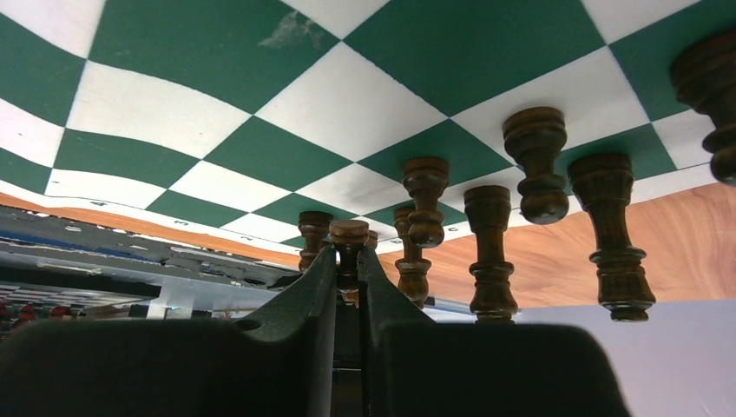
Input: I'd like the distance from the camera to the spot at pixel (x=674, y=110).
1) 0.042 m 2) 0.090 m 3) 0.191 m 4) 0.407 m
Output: 2
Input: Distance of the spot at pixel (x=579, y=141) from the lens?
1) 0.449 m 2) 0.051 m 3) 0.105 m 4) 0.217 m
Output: 3
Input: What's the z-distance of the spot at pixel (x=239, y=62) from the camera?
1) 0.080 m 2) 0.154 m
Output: 1
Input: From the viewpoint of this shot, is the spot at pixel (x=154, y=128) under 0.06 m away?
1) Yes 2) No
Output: 2
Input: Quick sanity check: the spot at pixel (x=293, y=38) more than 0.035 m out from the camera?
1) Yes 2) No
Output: 1
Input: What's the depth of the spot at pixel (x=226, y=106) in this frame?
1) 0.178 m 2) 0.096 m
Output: 2
